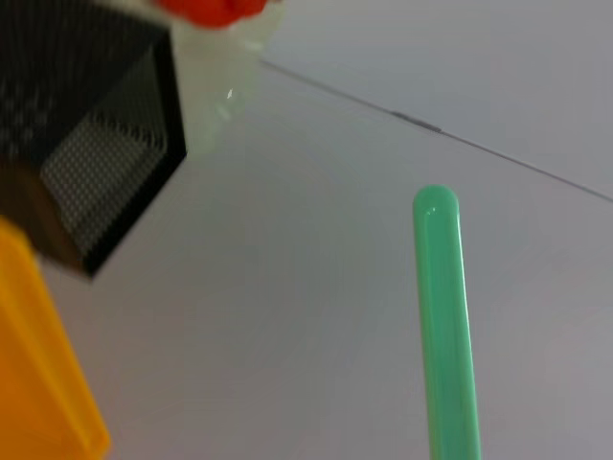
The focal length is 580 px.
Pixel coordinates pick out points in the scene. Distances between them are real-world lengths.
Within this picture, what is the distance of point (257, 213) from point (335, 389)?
0.469 feet

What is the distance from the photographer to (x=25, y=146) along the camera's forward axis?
0.156 meters

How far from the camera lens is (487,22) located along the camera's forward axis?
24.56 inches

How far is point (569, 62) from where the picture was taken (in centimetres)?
60.9

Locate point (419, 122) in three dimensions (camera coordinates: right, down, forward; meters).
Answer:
(0.095, -0.098, 0.523)

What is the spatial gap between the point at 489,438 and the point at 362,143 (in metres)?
0.251

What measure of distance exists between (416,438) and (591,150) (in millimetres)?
332

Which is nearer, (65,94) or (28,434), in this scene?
(65,94)

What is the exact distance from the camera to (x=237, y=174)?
1.488 ft

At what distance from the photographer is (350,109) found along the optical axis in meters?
0.517

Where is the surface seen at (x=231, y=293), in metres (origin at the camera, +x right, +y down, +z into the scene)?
(-0.056, 0.043, 0.396)

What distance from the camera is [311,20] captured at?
1.894 ft

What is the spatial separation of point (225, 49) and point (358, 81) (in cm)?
15.0

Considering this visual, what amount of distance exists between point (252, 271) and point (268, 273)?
12 millimetres

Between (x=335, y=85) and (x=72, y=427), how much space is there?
372mm

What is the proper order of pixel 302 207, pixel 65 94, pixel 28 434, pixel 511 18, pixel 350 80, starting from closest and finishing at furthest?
pixel 65 94
pixel 28 434
pixel 302 207
pixel 350 80
pixel 511 18

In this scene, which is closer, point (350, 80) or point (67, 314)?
point (67, 314)

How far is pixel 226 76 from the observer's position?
17.07 inches

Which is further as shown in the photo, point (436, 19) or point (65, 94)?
point (436, 19)

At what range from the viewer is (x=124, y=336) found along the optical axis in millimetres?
368

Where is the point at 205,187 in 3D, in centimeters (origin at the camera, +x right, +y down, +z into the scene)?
(-8.2, -3.3, 44.1)

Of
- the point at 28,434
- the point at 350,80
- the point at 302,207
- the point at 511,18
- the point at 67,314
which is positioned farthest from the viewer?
the point at 511,18

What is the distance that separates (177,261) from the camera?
0.402 m
